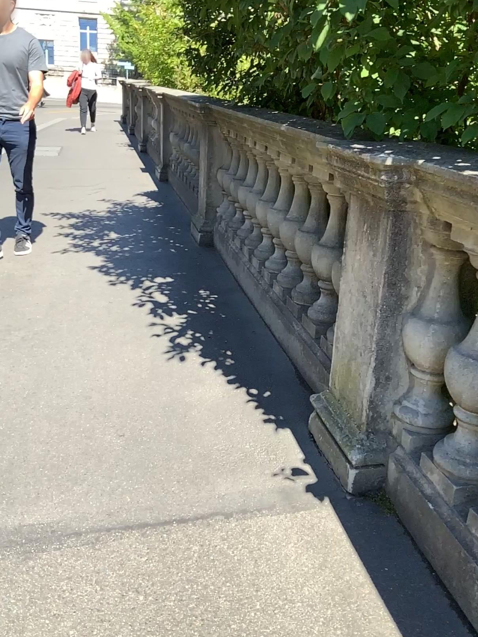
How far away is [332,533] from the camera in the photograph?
187 cm

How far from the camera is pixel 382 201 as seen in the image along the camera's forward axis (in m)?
1.82

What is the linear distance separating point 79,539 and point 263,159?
7.84 ft

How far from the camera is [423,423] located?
1.93 metres

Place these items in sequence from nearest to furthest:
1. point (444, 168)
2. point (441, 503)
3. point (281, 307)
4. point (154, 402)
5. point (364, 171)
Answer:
1. point (444, 168)
2. point (441, 503)
3. point (364, 171)
4. point (154, 402)
5. point (281, 307)

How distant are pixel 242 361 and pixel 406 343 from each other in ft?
3.77

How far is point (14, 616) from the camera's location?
157cm

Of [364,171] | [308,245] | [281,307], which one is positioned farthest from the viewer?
[281,307]

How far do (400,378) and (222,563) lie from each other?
76cm

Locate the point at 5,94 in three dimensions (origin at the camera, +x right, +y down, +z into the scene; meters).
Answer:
(-1.52, -1.46, 4.09)

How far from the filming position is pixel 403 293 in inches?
74.1

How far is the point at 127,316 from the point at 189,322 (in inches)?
13.6

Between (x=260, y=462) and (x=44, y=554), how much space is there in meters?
0.77

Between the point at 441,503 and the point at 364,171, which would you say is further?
the point at 364,171

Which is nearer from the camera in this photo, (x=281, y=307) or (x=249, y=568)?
(x=249, y=568)

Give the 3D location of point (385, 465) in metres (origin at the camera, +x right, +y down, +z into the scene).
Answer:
(0.45, 0.45, 1.96)

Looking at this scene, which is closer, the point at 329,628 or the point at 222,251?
the point at 329,628

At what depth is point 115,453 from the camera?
2.23m

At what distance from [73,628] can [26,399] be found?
1.20m

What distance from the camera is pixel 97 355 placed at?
9.76ft

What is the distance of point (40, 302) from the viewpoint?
359 cm

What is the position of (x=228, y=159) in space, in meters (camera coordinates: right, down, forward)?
(-0.08, -1.11, 4.40)

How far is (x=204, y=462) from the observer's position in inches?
86.3
